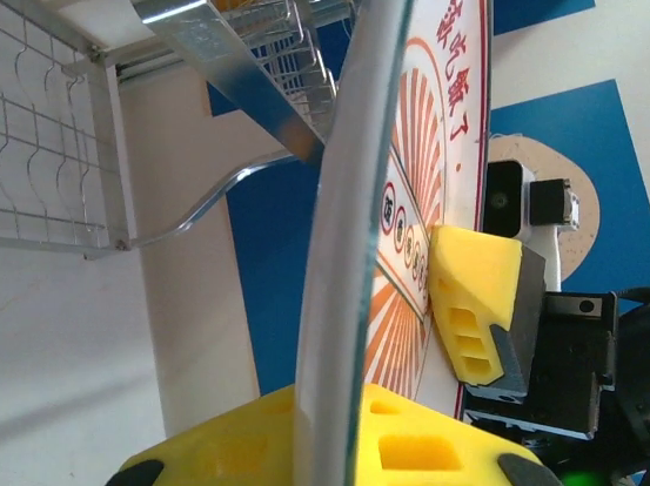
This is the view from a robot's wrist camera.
Is the spot at pixel [262, 20] more remote from the camera than the spot at pixel [193, 6]?
(a) No (b) Yes
Answer:
(b)
What depth does the camera see the spot at pixel [407, 260] at?
(a) 0.28 meters (b) 0.13 meters (c) 0.03 meters (d) 0.06 meters
Answer:
(b)
What's the distance to the spot at pixel [617, 72] from the camera position?
(a) 1.04 meters (b) 0.65 meters
Answer:
(b)
Which is more close to camera, the spot at pixel [399, 229] or the spot at pixel [622, 106]?
(a) the spot at pixel [622, 106] (b) the spot at pixel [399, 229]
Answer:
(b)
Report the depth value at the spot at pixel [480, 196].
(a) 0.11 meters (b) 0.20 meters
Answer:
(b)
In the actual world, the spot at pixel [617, 72] is how far from the spot at pixel [622, 106]?
(a) 0.16 meters (b) 0.09 meters (c) 0.05 meters (d) 0.03 meters
Answer:
(c)
How much distance lies between the spot at pixel [407, 260] and the spot at pixel [480, 196], point to point?
(a) 0.13 meters (b) 0.08 meters
Answer:
(b)
